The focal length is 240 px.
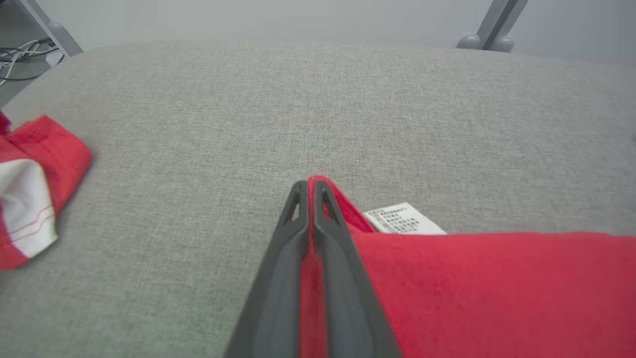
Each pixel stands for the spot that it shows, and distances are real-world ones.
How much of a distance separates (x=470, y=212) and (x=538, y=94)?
140 mm

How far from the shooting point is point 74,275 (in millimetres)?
120

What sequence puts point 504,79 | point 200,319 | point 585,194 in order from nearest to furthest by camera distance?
point 200,319
point 585,194
point 504,79

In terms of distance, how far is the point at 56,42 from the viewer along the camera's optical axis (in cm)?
60.0

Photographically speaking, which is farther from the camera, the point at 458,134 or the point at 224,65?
the point at 224,65

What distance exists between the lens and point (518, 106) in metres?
0.178

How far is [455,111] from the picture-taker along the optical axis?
0.176 meters

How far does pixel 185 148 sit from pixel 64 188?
0.074m

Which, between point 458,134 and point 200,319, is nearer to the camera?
point 200,319

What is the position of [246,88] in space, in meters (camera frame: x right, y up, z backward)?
(-0.058, 0.069, -0.201)

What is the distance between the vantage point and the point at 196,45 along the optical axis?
0.253 m

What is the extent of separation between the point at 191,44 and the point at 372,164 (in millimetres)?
238

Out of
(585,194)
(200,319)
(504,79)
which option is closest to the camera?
(200,319)

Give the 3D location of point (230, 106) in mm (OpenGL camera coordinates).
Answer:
(-66, 50, -187)

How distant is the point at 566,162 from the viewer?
0.479 feet

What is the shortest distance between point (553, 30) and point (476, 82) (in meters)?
0.462

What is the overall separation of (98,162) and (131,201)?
0.162 feet

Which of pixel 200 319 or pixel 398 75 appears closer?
pixel 200 319

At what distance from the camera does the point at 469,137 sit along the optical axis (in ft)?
0.525

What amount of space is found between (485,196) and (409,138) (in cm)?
5.6

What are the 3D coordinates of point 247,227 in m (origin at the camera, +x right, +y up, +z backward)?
(-0.037, -0.030, -0.130)

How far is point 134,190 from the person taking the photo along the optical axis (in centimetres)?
14.7

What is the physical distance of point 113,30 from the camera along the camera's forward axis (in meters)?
0.569
